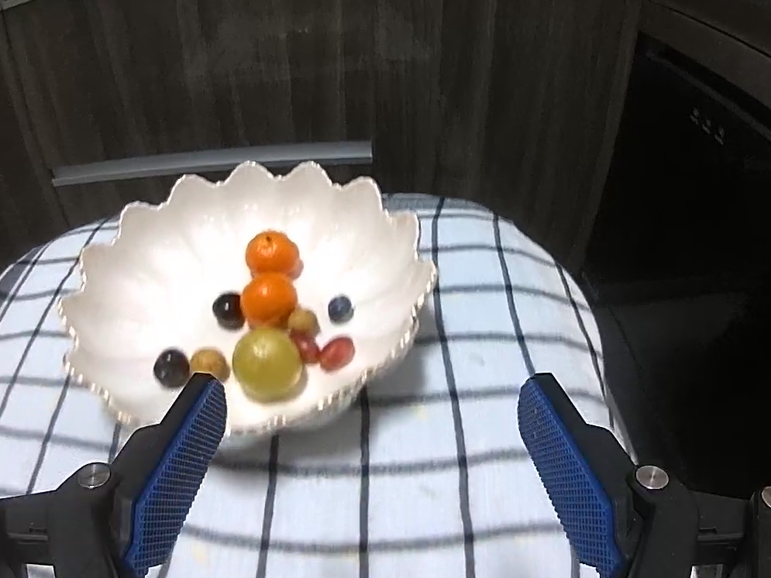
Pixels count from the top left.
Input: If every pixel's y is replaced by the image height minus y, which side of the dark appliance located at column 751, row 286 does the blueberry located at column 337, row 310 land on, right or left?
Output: Left
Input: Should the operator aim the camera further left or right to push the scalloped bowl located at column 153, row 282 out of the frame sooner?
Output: Right
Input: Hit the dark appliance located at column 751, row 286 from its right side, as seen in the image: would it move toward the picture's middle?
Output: Yes
